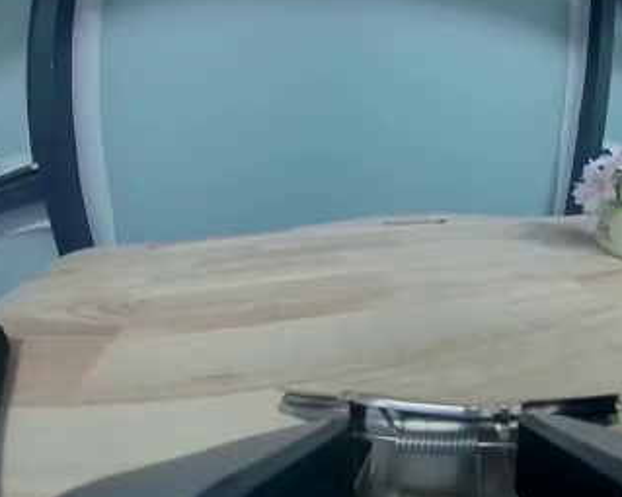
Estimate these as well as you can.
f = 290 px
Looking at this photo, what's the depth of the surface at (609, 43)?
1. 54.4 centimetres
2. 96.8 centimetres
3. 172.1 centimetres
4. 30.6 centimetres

1

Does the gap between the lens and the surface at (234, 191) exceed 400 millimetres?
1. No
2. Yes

2

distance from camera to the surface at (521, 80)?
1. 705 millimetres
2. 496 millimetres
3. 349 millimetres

1

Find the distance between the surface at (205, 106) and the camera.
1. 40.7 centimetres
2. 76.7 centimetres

2

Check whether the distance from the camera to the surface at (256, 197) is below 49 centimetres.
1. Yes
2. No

2

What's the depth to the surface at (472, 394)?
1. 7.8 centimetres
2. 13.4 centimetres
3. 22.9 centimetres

2

